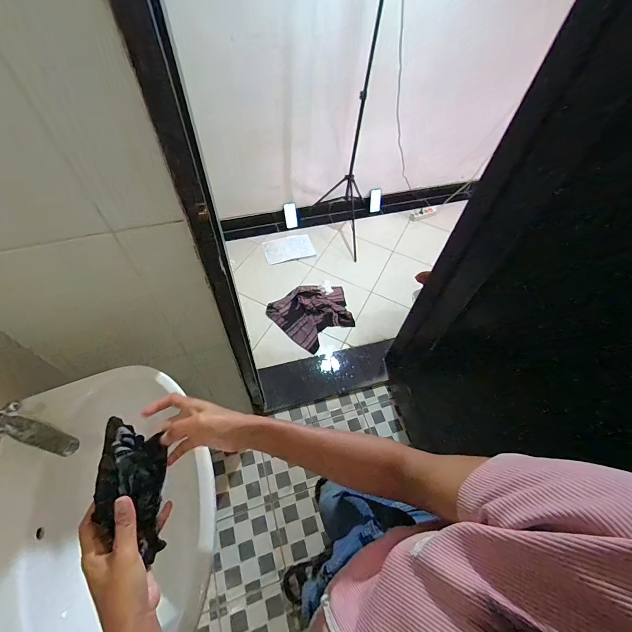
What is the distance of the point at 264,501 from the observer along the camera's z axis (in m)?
1.327

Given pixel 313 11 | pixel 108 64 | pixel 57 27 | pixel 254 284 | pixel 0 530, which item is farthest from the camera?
pixel 254 284

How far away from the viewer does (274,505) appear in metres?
1.322

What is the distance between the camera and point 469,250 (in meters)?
0.853

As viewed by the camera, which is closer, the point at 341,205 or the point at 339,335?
the point at 339,335

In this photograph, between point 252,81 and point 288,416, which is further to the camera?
point 252,81

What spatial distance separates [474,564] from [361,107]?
80.48 inches

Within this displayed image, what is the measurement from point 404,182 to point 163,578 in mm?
2500

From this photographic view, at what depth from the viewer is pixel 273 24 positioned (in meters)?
1.498

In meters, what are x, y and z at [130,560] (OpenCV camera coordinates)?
(-0.189, 0.250, 0.319)

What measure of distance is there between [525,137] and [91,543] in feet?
2.881

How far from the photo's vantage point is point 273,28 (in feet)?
4.956

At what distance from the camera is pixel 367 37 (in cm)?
151.1

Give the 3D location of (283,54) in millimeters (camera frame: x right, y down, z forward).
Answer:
(-170, -1345, 1594)

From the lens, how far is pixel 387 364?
162.7 cm

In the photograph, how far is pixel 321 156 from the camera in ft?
6.523

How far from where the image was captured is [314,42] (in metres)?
1.543

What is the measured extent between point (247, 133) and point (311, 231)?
76.5 cm

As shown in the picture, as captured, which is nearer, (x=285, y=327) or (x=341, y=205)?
(x=285, y=327)

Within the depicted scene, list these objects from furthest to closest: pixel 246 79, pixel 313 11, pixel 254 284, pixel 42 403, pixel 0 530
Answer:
pixel 254 284
pixel 246 79
pixel 313 11
pixel 42 403
pixel 0 530

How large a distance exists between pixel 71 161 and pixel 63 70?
0.327ft

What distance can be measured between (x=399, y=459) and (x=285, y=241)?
1.946m

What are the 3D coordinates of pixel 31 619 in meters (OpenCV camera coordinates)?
(-0.356, 0.379, 0.391)
